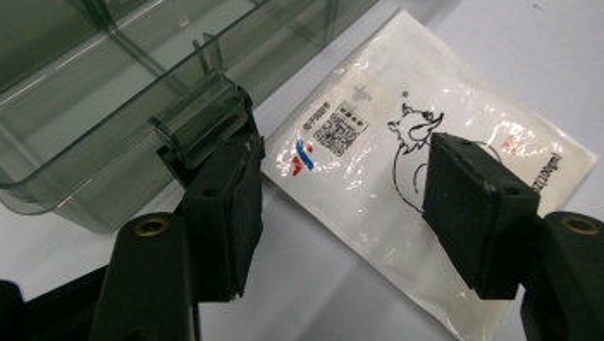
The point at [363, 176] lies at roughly 11.5 cm from the camera.
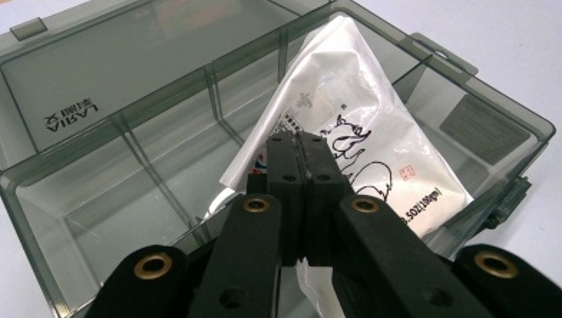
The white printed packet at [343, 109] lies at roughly 10.3 cm from the camera.
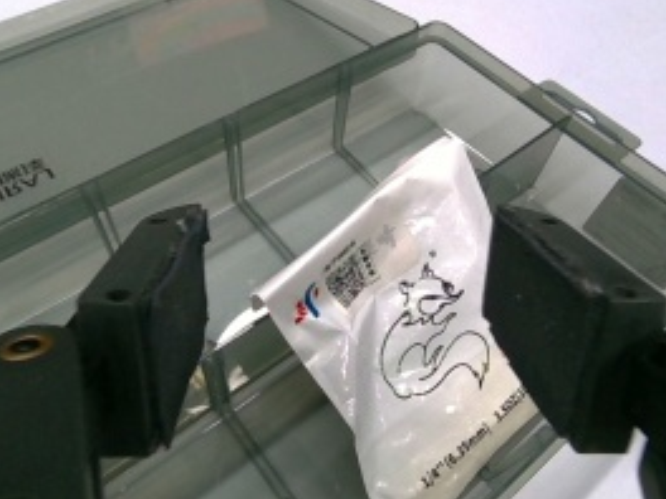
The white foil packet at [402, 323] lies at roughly 14.6 cm from the camera.
